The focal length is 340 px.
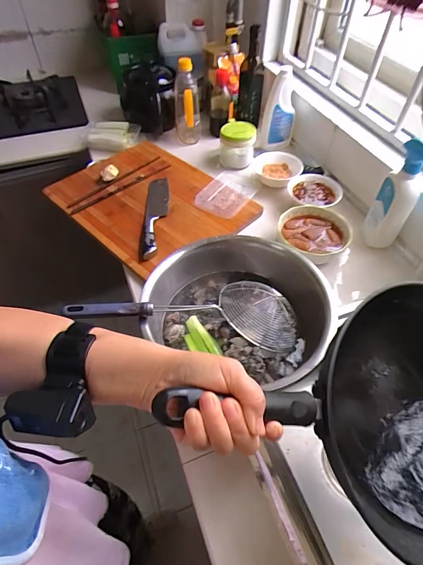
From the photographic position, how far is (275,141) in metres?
1.034

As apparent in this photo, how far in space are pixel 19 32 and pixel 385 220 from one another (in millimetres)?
1492

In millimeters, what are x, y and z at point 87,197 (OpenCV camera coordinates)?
(-311, -212, 848)

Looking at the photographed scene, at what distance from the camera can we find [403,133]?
0.775 m

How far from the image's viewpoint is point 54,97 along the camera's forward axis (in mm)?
1242

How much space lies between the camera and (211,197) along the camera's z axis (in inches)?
33.31

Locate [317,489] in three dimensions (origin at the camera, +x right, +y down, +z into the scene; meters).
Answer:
(0.195, 0.381, 0.623)

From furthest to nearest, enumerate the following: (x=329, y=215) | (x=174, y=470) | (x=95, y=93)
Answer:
(x=95, y=93) > (x=174, y=470) > (x=329, y=215)

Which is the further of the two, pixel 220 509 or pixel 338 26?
pixel 338 26

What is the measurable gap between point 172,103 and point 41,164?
456 mm

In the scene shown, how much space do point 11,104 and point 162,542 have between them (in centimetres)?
154.0

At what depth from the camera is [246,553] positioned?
42.3 cm

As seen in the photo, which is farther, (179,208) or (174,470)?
(174,470)

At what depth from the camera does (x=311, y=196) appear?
815mm

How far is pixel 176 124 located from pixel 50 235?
0.563 meters

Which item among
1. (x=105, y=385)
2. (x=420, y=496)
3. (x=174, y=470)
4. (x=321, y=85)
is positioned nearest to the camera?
(x=105, y=385)

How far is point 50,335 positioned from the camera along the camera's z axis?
12.05 inches

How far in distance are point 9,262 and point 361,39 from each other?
123.6cm

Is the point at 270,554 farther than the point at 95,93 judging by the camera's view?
No

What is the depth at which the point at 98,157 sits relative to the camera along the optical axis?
1.020 meters

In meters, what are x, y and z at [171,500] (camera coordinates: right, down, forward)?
(-0.129, 0.702, 1.088)

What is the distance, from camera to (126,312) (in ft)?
1.583

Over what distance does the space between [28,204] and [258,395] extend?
1.116 m
